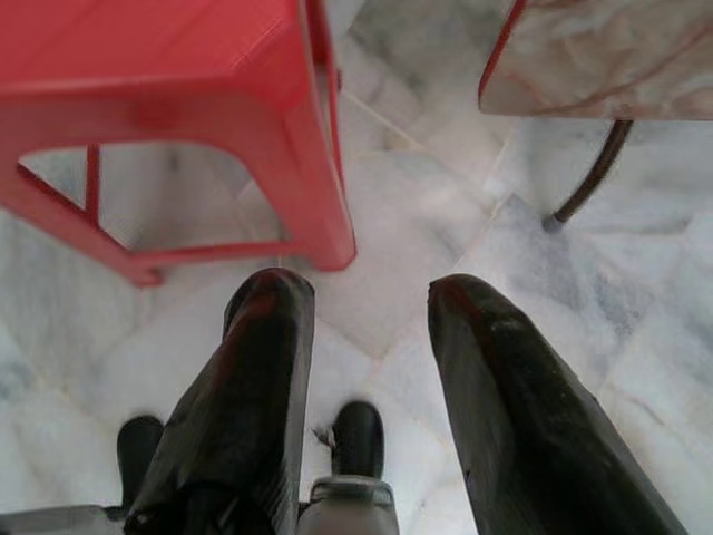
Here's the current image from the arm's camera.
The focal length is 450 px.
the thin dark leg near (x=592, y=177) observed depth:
0.592 metres
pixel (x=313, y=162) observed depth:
0.356 metres
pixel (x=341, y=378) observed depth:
0.626 metres
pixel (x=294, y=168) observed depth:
0.353 metres
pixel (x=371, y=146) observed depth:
0.686 metres
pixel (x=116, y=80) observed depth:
0.237 metres
